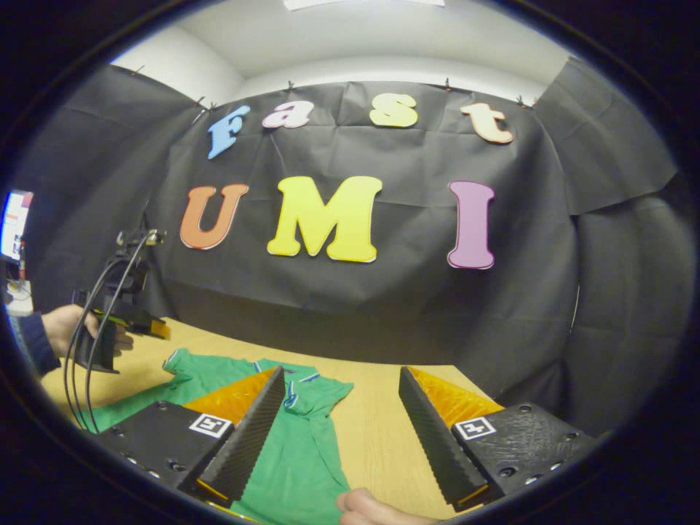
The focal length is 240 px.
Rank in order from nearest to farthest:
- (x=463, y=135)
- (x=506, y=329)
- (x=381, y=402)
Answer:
(x=381, y=402) → (x=506, y=329) → (x=463, y=135)

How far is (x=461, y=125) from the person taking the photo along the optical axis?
0.711 metres

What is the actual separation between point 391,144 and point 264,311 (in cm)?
79.0

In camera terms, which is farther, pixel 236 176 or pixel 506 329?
pixel 236 176

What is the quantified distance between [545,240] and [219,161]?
1.319 meters

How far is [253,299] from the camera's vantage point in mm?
688

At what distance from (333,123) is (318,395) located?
3.416 feet

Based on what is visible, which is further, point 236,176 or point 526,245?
point 236,176

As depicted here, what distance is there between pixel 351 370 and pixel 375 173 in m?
0.698

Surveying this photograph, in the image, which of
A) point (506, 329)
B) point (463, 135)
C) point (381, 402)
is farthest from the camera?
point (463, 135)

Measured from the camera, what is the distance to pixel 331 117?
808mm

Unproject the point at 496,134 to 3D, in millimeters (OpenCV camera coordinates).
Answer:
(583, -582, 654)

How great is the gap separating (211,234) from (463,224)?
2.805 ft

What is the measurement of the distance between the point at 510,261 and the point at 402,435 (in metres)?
0.624

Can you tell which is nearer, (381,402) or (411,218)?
(381,402)

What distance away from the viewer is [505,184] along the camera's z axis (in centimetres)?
62.5

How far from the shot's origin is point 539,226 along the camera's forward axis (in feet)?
1.901

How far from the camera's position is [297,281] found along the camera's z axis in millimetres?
682

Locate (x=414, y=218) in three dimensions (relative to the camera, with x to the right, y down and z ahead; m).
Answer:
(0.192, -0.149, 0.666)

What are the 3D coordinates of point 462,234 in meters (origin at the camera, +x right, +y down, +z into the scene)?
(0.333, -0.096, 0.630)

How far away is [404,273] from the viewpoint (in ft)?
2.114

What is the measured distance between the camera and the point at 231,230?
745 mm

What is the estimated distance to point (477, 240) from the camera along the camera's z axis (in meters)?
0.622
